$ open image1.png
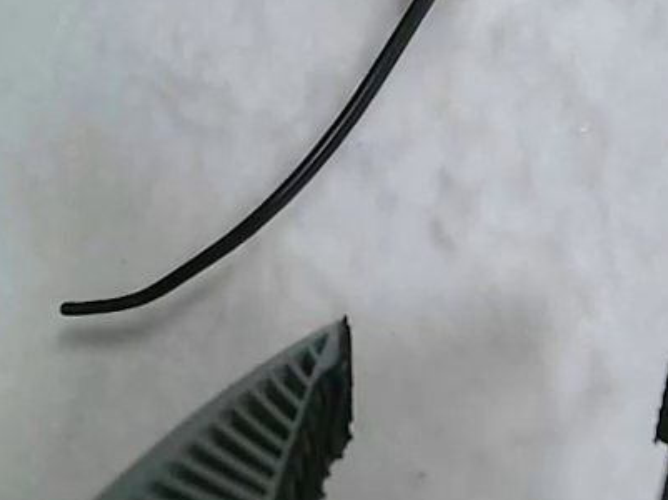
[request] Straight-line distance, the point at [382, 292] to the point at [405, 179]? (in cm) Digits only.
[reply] 2.5
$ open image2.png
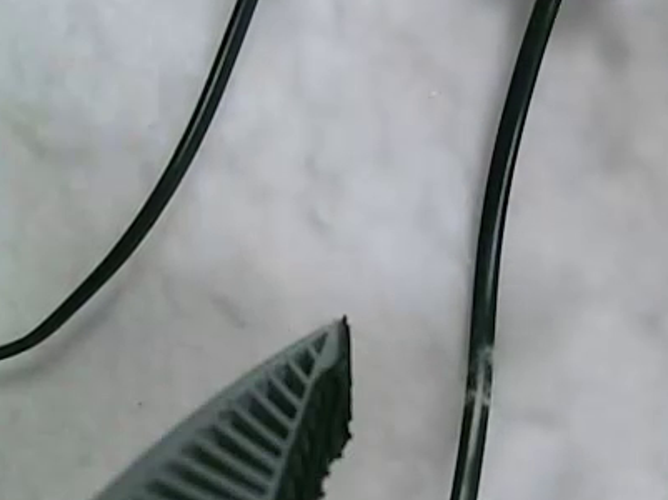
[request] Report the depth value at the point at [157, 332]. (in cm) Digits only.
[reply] 16.9
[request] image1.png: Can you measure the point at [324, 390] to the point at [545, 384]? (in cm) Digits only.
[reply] 5.8
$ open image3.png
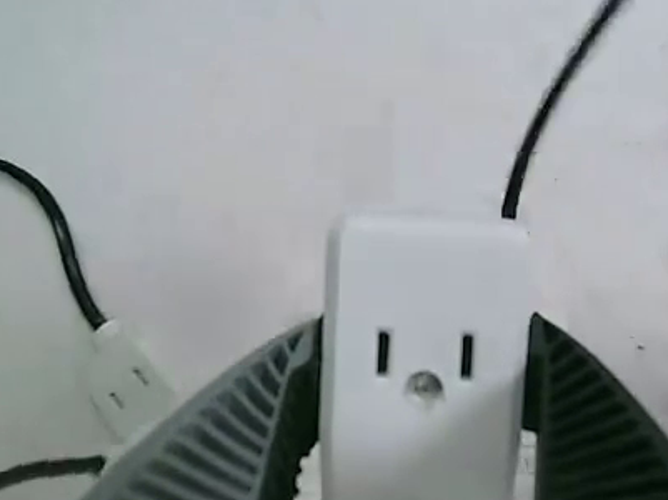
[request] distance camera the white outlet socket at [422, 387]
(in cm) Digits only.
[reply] 11.4
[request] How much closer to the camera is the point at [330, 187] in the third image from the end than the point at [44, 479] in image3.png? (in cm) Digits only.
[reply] 10.7
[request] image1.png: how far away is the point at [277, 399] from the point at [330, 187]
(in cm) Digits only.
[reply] 7.2
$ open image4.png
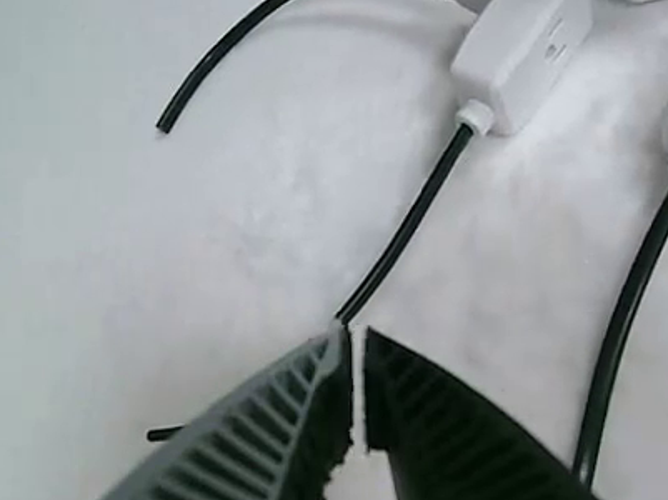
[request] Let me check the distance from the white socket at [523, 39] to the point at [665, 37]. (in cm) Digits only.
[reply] 4.5
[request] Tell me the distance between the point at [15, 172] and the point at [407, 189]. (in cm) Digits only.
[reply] 14.1
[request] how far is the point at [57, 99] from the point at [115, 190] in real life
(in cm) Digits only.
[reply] 5.2
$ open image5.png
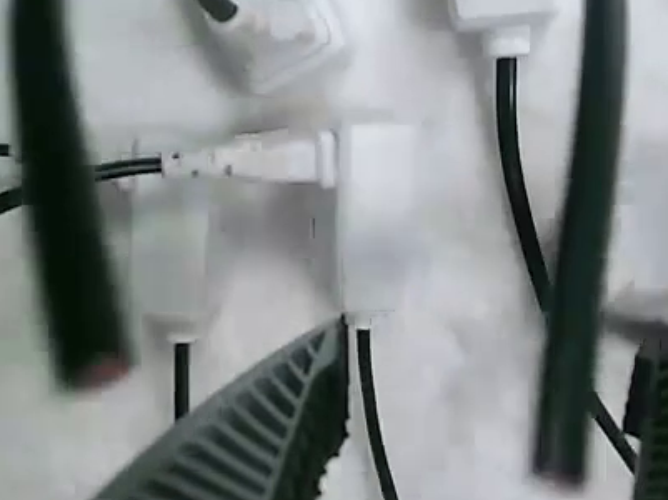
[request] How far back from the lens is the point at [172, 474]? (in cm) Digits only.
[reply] 9.6
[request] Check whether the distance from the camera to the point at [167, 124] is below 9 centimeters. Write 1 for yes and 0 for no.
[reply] 0
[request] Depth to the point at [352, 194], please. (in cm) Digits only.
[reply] 17.0
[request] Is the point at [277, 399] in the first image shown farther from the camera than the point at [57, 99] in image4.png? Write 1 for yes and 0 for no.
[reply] 0
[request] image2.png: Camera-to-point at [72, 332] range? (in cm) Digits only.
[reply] 17.4
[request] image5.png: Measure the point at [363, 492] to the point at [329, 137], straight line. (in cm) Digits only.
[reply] 10.7
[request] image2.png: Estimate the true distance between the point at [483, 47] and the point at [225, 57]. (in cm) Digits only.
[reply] 5.4
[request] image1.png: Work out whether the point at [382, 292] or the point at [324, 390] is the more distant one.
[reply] point at [382, 292]
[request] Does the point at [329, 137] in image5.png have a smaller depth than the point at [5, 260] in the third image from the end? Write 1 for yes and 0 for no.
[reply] 1
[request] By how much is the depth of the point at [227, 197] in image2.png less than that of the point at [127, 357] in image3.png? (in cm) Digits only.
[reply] 9.1
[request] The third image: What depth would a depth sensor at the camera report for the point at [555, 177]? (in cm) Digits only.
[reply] 22.5
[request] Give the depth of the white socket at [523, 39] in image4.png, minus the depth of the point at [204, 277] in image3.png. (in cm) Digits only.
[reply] -5.8
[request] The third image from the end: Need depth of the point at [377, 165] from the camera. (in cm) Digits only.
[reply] 23.5
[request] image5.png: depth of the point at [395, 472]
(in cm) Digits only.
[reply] 21.6
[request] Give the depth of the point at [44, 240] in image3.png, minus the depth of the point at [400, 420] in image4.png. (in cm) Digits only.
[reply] 15.3
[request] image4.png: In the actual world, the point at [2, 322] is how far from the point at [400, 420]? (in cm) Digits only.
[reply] 17.5
